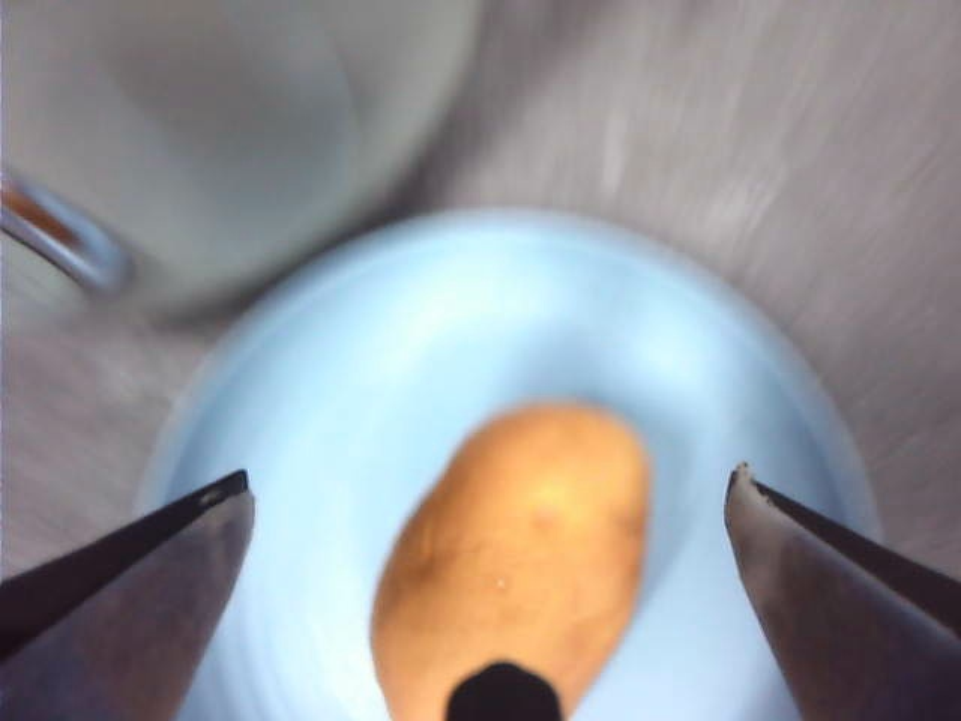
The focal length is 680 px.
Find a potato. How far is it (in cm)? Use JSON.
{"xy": [515, 562], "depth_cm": 14.8}
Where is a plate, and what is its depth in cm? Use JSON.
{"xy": [442, 322], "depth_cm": 21.8}
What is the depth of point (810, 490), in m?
0.192
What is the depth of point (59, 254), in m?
0.153
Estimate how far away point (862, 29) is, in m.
0.240
